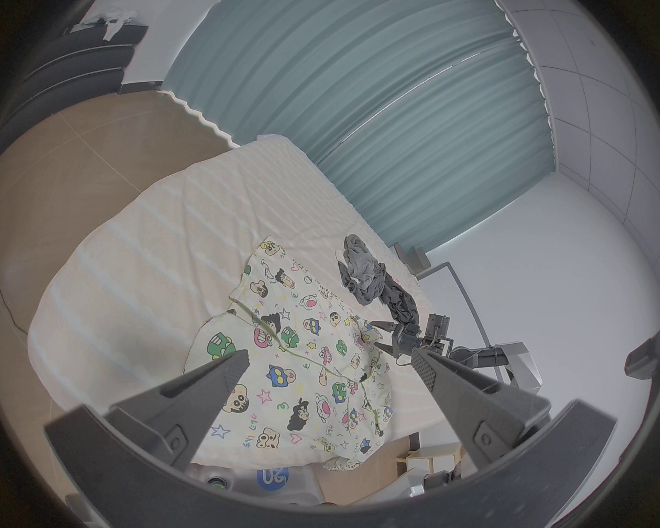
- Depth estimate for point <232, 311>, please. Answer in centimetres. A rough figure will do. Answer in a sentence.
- Point <232, 311> lies at roughly 29cm from the camera.
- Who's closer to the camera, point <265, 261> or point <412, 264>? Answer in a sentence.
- Depth-wise, of point <265, 261> and point <412, 264>, the nearer is point <265, 261>.
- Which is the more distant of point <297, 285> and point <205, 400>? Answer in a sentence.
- Comparing how far point <297, 285> and point <205, 400> are from the camera, the farther is point <297, 285>.
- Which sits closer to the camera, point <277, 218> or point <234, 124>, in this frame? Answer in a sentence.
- Of point <277, 218> and point <234, 124>, nearest the camera position is point <277, 218>.
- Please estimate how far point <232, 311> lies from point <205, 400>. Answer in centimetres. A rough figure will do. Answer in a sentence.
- Point <232, 311> and point <205, 400> are 27cm apart.
